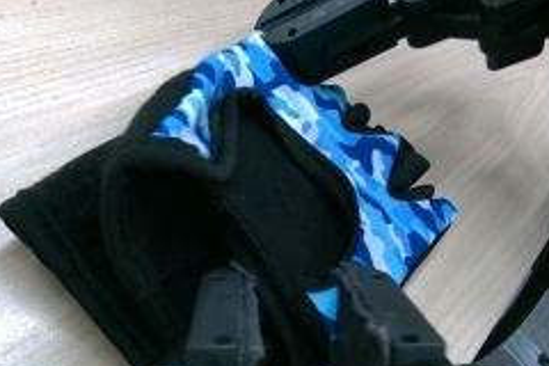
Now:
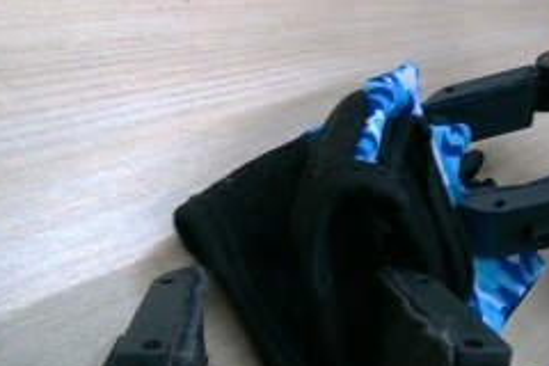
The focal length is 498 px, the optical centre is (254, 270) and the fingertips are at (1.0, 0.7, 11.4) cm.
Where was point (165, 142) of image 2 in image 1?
[9, 147]
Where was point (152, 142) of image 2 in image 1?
out of view
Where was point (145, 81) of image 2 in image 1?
out of view
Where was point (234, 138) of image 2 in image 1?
[90, 132]
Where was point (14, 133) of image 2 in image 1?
out of view
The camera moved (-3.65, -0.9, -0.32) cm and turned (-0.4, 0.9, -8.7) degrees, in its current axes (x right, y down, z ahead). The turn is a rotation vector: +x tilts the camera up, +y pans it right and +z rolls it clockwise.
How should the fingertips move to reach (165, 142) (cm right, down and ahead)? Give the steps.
Same point in image 1: (9, 147)
Lens distortion: small
With the camera's turn undone = (9, 147) rotated by (0.4, -0.9, 8.7) degrees = (21, 106)
Parallax in x = 21 - 165 = -144 px
Pixels from centre = 21 - 254 = -233 px
Depth = (focal length * move right - pixels from centre * move ahead) / parallax = (498 * (-3.65) - (-233) * (-0.32)) / (-144) = (-1817.7 - 74.56) / (-144) = -1892.26 / (-144) = 13.1 cm
Right of the camera = (x - centre x) * depth / focal length = (165 - 254) * 13.1 / 498 = -2.3 cm
Down from the camera = (y - centre y) * depth / focal length = (142 - 270) * 13.1 / 498 = -3.4 cm
Offset = (right, down, depth) - fingertips = (-2.3, -3.4, 13.1) - (1.0, 0.7, 11.4) = (-3.3, -4.1, 1.7) cm
Between the fingers? no
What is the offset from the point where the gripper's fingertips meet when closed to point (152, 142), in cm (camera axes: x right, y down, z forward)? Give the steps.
Same point in image 1: out of view, so can't triangulate
Depth by eye ~ 12.7 cm
Right of the camera = (x - centre x) * depth / focal length = (152 - 254) * 12.7 / 498 = -2.6 cm
Down from the camera = (y - centre y) * depth / focal length = (142 - 270) * 12.7 / 498 = -3.3 cm
Offset = (right, down, depth) - fingertips = (-2.6, -3.3, 12.7) - (1.0, 0.7, 11.4) = (-3.6, -4.0, 1.3) cm
Between the fingers? no
